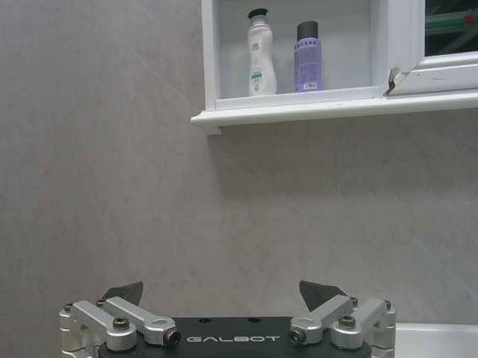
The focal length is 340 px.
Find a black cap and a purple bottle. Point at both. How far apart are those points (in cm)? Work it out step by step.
Black cap: pixel (307, 29), depth ≈ 55.3 cm
Purple bottle: pixel (309, 77), depth ≈ 55.2 cm
Difference across the image ≈ 8.1 cm
Depth difference = 55.3 - 55.2 = 0.1 cm
Distance = √(difference across the image² + depth difference²) = √(8.1² + 0.1²) = 8.1 cm
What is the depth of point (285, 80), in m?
0.629
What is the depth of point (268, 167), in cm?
65.0
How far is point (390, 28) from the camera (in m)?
0.490
